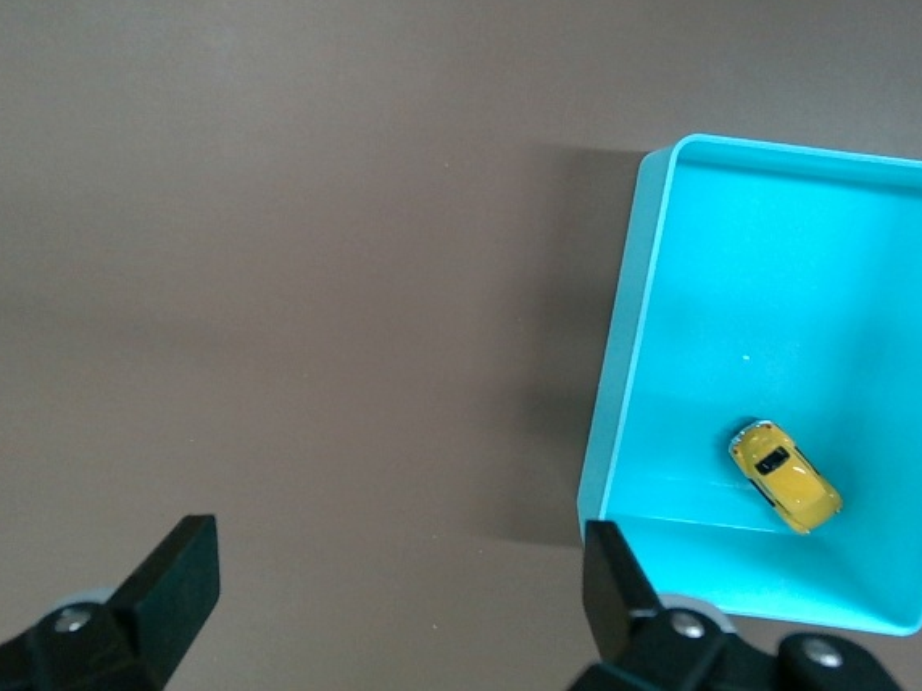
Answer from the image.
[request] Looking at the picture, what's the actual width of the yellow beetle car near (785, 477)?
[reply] 4.3 cm
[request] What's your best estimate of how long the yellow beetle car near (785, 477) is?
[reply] 9.5 cm
